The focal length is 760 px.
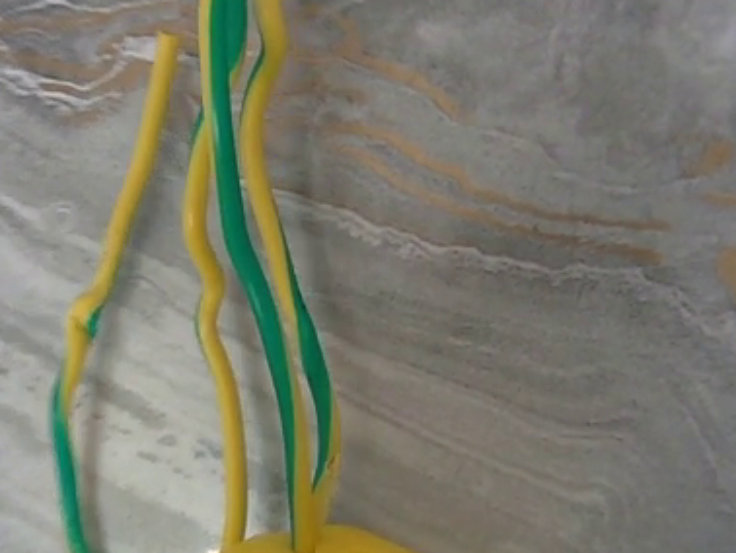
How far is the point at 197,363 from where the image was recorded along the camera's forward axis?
0.104m

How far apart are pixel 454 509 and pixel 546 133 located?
48mm

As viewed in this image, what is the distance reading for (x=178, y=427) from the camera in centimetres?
10.5

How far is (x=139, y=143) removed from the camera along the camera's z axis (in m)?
0.104

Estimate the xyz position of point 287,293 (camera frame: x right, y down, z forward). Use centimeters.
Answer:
(-1.0, 0.2, 9.7)

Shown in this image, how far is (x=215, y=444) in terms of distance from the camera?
0.340ft

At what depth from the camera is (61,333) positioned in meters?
0.108

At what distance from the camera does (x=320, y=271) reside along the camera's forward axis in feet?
0.326

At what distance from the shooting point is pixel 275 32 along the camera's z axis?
97mm

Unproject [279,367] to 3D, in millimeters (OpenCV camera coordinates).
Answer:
(-12, 12, 98)

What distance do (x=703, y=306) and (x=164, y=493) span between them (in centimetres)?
7.4

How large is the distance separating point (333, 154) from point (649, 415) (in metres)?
0.049

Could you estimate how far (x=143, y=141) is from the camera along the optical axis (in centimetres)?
10.4

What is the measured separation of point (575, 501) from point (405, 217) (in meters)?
0.040

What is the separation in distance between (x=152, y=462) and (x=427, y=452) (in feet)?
0.129

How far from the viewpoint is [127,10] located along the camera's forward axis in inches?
4.09

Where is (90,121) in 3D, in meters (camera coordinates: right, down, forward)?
(-0.040, -0.022, 0.106)
